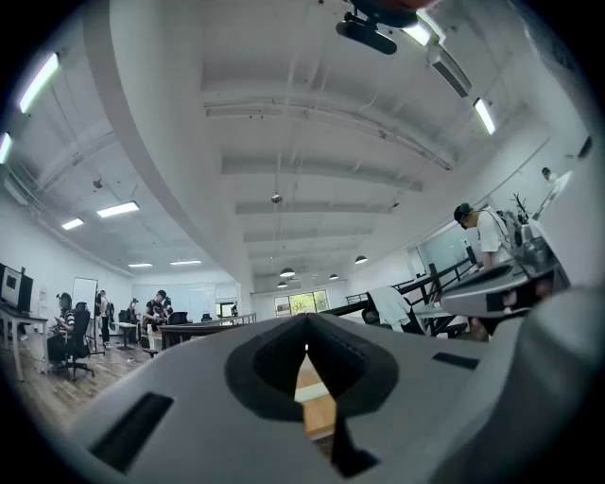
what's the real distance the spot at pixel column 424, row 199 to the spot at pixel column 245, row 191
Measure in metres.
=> 5.57 metres.
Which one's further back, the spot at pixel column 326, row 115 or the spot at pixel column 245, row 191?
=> The spot at pixel column 245, row 191.
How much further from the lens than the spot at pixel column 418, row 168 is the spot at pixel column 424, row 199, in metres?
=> 0.85 metres.
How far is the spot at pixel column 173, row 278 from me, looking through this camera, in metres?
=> 4.36 metres.
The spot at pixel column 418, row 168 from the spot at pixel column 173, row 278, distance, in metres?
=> 8.95 metres.
